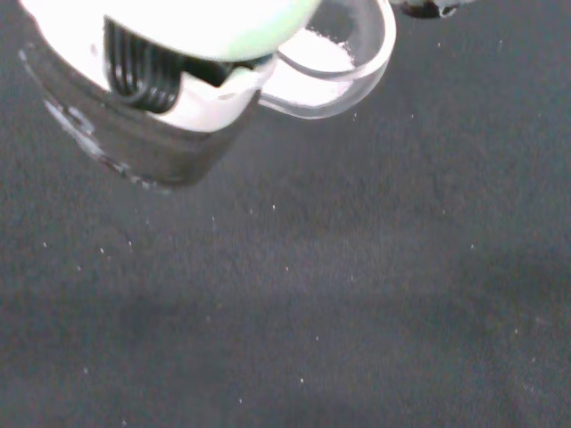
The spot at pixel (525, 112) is 0 in above the table.
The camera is 7 in above the table.
